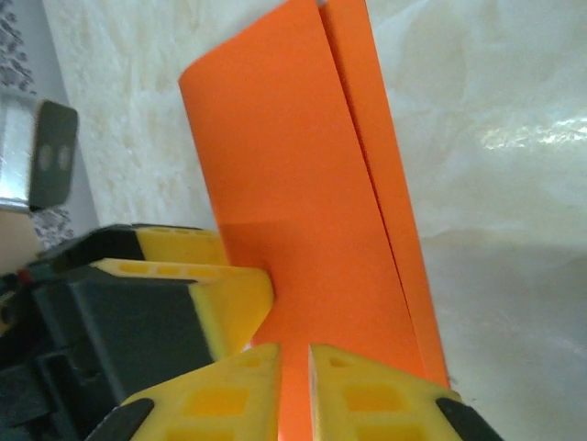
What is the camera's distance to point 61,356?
0.378 feet

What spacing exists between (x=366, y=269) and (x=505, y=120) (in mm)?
65

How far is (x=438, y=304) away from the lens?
0.379 feet

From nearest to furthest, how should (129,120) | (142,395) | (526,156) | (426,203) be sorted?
(142,395) → (526,156) → (426,203) → (129,120)

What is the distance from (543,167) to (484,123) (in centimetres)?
1.8

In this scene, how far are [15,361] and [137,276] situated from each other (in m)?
0.045

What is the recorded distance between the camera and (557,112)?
0.079m

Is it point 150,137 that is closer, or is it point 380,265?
point 380,265

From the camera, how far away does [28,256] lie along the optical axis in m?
0.140

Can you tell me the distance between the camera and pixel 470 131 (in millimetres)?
95

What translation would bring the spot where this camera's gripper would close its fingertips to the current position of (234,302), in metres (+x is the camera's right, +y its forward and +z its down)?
(-0.022, 0.036, -0.007)

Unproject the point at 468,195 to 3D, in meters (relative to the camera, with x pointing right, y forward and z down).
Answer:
(0.048, 0.100, -0.008)

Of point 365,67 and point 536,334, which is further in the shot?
point 365,67

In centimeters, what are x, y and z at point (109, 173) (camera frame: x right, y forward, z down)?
(-23.1, 45.0, -6.4)

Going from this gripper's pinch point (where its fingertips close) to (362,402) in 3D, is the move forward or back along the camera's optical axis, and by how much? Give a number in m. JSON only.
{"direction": "back", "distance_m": 0.022}

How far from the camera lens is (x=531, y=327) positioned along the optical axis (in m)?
0.095

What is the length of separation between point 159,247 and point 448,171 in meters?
0.146

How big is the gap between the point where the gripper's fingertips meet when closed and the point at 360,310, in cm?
4.8

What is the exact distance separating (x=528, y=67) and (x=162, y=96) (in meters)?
0.236

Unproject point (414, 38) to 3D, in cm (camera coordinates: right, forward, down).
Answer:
(3.4, 10.1, -5.3)

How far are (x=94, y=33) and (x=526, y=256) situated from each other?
0.423 metres

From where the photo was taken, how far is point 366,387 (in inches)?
2.79

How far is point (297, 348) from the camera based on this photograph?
0.157m

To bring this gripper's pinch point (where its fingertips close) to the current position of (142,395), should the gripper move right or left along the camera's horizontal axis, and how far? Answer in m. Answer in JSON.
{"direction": "left", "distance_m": 0.028}

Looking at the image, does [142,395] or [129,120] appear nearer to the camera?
[142,395]

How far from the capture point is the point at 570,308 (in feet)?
0.283

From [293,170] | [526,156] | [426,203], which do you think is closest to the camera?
[526,156]
